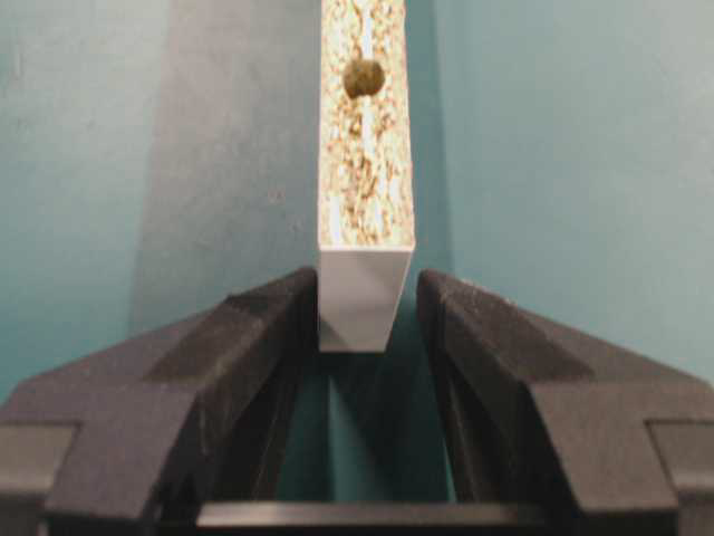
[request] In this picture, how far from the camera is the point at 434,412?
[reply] 156 millimetres.
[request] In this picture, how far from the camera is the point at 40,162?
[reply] 181 millimetres.
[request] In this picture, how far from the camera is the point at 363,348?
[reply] 158 millimetres.
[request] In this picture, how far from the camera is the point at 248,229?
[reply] 175 millimetres.
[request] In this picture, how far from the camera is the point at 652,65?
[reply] 202 millimetres.
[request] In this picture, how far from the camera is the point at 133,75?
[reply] 193 millimetres.
